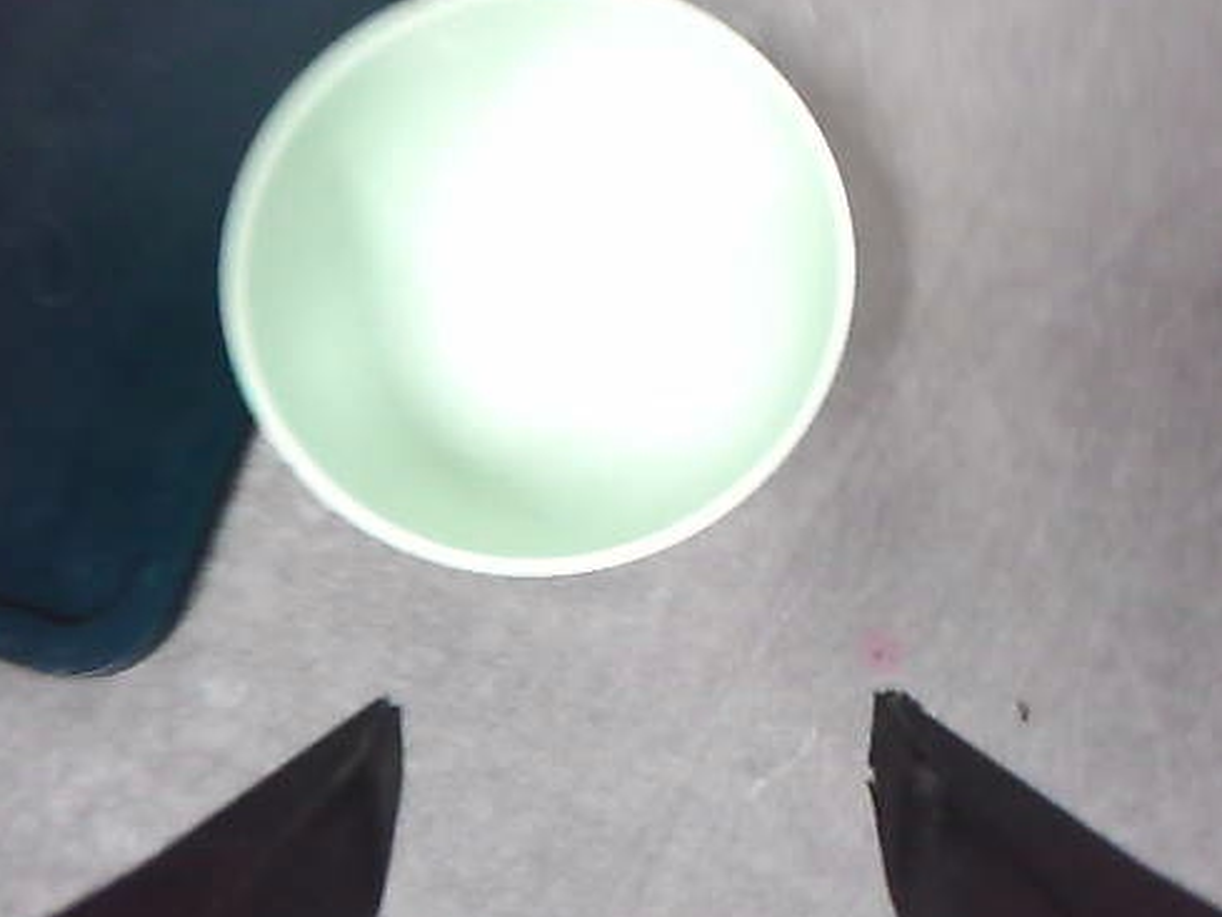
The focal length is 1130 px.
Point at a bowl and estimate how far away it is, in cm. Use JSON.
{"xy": [538, 273], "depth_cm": 30.6}
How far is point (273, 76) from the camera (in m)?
0.310
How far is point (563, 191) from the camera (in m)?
0.310
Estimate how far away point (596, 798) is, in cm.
28.0
